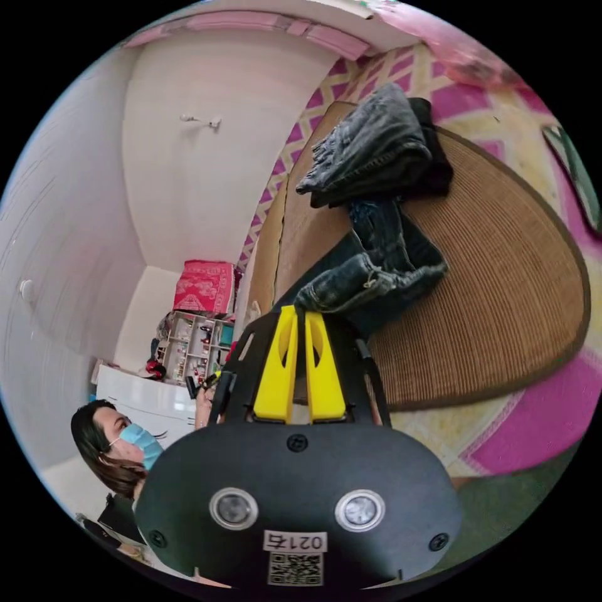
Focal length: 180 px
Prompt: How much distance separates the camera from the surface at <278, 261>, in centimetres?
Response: The depth is 120.5 centimetres.

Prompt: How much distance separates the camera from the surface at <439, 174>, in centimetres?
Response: The depth is 21.0 centimetres.

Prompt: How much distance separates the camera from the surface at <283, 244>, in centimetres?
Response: The depth is 122.3 centimetres.

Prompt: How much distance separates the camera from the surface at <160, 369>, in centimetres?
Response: The depth is 245.8 centimetres.

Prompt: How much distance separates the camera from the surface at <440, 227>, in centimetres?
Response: The depth is 24.6 centimetres.

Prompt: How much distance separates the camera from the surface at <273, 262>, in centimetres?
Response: The depth is 131.4 centimetres.

